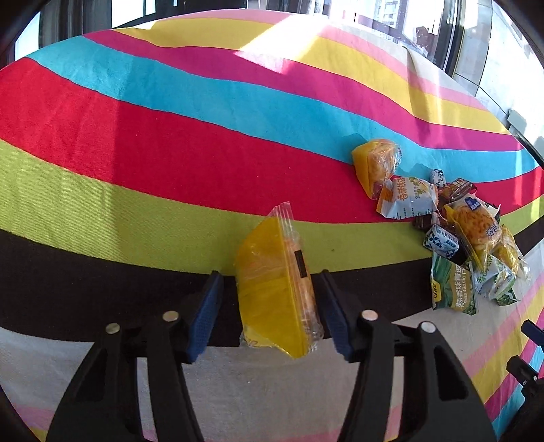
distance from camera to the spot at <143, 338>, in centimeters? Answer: 6.4 centimeters.
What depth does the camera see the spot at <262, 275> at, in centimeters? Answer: 9.7 centimeters.
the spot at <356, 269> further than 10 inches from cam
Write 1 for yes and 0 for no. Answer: 0
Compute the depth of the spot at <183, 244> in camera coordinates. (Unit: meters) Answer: 0.115 meters.
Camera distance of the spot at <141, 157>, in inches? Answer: 4.2 inches.
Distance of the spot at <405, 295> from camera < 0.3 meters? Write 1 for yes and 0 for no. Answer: 1
